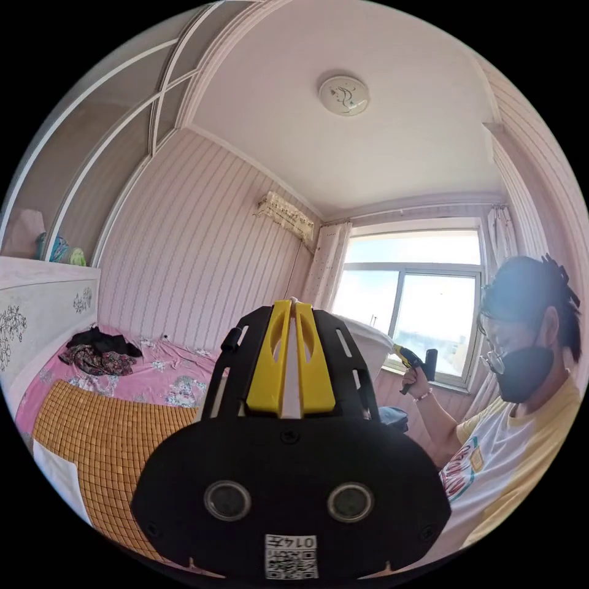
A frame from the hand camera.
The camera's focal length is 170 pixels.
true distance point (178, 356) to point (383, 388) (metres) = 2.1
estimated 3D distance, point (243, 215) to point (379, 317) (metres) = 2.2
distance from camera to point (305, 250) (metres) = 2.7
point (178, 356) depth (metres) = 1.3
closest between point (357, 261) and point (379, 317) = point (379, 317)
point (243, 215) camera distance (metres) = 2.0
